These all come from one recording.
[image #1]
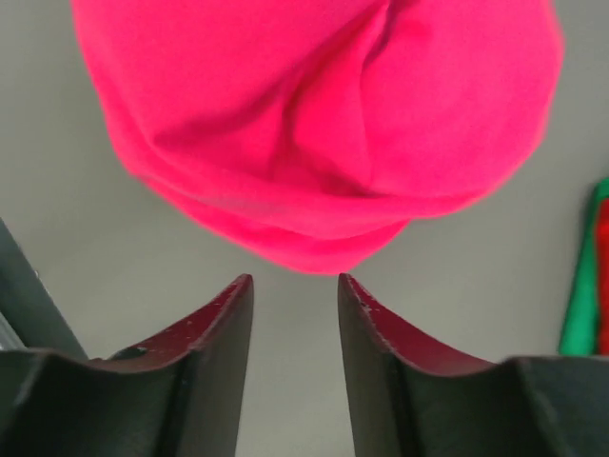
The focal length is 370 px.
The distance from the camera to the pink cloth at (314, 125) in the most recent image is 22.9 cm.
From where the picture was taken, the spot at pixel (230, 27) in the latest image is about 20.3 cm away.
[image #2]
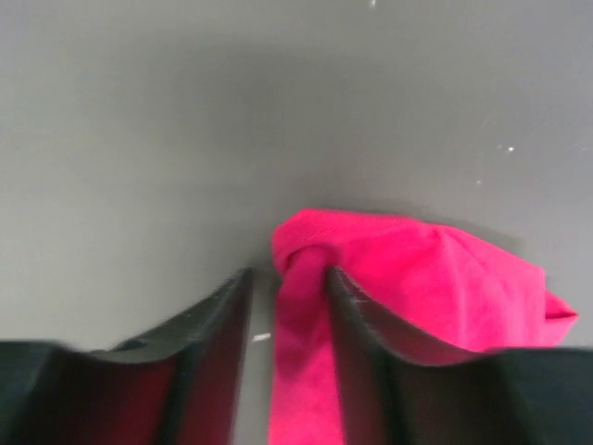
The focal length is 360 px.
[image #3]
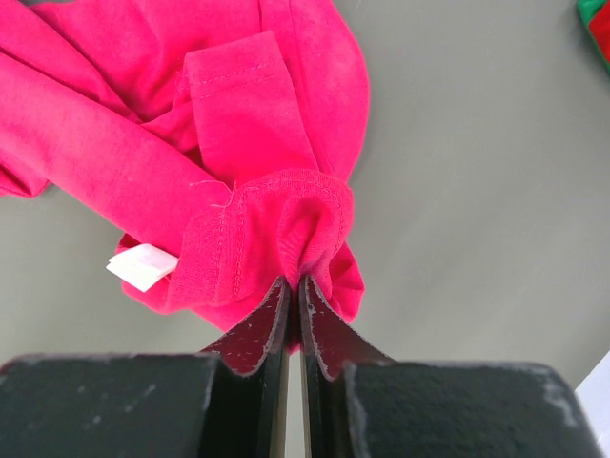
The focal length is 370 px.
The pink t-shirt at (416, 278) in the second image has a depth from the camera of 14.2 cm.
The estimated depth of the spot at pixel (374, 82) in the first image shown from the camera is 23.2 cm.
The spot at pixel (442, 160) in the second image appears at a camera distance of 16.0 cm.
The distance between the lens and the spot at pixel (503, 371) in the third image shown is 3.3 cm.
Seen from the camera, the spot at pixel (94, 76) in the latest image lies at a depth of 19.2 cm.
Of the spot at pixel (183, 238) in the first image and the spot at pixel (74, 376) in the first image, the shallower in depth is the spot at pixel (74, 376) in the first image.
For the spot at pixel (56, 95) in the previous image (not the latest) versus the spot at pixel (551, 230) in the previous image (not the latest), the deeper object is the spot at pixel (551, 230) in the previous image (not the latest).
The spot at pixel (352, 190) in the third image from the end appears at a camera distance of 25.3 cm.
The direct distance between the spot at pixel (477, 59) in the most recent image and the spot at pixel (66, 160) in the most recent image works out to 26.4 cm.
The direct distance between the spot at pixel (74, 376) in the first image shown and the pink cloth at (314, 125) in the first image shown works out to 21.1 cm.
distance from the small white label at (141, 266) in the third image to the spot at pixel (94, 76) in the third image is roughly 10.2 cm
